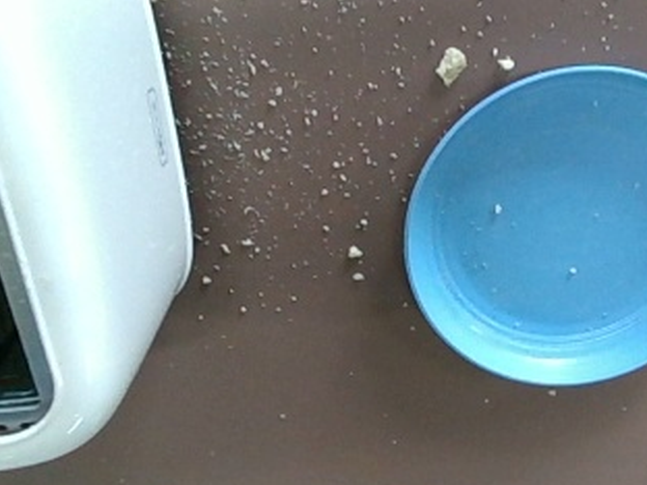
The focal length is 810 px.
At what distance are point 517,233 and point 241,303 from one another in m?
0.169

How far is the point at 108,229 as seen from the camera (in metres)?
0.333

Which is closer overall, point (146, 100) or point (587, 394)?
point (146, 100)

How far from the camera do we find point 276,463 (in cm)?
54.2

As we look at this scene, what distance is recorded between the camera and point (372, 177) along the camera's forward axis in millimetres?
455

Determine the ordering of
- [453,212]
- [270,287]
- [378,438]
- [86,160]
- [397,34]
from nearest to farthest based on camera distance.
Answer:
[86,160]
[397,34]
[453,212]
[270,287]
[378,438]

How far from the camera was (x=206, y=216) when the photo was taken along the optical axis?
1.541 ft

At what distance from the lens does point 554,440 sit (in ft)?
1.729

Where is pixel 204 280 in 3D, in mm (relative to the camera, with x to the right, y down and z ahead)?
(-68, 23, 487)

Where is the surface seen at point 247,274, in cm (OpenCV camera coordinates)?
(-4.3, 1.9, 48.4)

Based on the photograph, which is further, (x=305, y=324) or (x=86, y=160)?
(x=305, y=324)

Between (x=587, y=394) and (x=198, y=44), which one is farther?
(x=587, y=394)

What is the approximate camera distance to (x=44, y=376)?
1.068ft

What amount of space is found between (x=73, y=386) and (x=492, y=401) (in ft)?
0.930

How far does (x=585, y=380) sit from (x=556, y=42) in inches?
8.02

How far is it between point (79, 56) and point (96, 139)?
31mm

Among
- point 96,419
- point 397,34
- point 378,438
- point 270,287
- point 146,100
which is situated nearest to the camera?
point 96,419

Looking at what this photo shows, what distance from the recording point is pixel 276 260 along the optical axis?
47.9cm

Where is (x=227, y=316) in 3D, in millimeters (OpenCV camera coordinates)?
(-56, 45, 497)

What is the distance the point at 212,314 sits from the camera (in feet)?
1.628

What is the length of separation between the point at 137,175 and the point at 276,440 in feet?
0.763

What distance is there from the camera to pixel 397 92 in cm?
43.5

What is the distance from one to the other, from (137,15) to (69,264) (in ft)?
0.458
